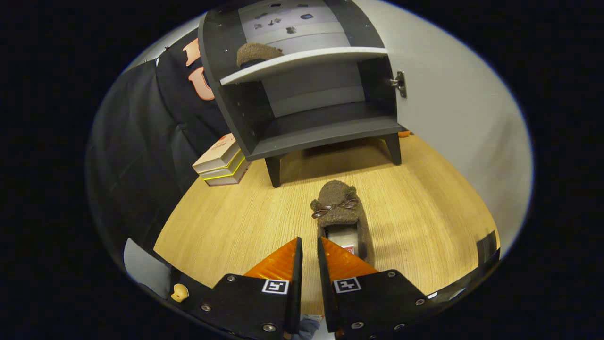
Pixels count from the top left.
Measured from the camera, is point column 309, row 258 farther than the square black-and-white marker at column 275, row 286? True or false?
True
Measured from the camera, is point column 288, row 218 farther than the books at column 221, row 163? True or false?
False
Measured from the camera, is point column 222, row 225 farther than point column 235, row 247? True or false?
True
Measured from the camera, is point column 360, row 96 farther than point column 210, row 227? True or false?
True
What depth would a depth sensor at the camera report for point column 333, row 106, in millimetres? A rough figure will do.
About 460 millimeters
